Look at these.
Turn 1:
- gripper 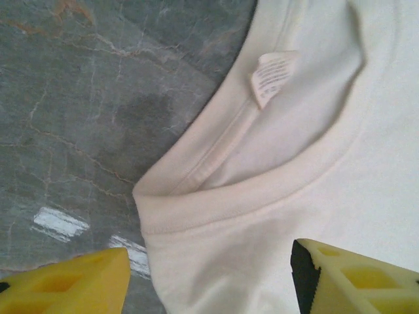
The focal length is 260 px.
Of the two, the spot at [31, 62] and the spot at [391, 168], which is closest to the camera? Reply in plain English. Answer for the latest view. That would be the spot at [31, 62].
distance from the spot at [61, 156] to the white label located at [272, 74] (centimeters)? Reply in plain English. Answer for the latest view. I'd say 12.8 cm.
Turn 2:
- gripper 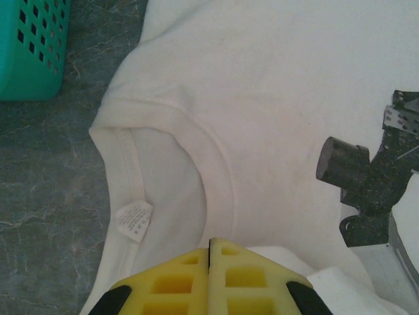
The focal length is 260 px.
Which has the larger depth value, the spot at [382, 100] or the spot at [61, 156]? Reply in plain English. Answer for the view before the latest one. That's the spot at [382, 100].
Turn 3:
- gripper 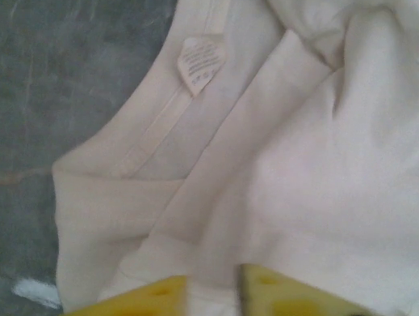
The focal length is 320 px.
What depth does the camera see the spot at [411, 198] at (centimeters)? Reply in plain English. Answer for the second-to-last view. 20.8 cm, roughly.
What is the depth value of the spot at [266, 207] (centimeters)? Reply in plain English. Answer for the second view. Around 20.7 cm.
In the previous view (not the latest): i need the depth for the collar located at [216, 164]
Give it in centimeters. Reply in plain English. About 20.7 cm.
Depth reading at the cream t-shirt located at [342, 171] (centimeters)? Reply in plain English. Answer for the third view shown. Approximately 17.0 cm.
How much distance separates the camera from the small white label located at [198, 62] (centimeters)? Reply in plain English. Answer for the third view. 18.2 cm or so.
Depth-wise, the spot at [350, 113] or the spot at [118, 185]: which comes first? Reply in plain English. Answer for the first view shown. The spot at [118, 185] sits closer.
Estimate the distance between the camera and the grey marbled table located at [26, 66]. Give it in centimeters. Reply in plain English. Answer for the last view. Depth: 16.4 cm.
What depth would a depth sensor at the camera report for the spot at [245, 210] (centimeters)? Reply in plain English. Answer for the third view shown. I'd estimate 16.2 cm.
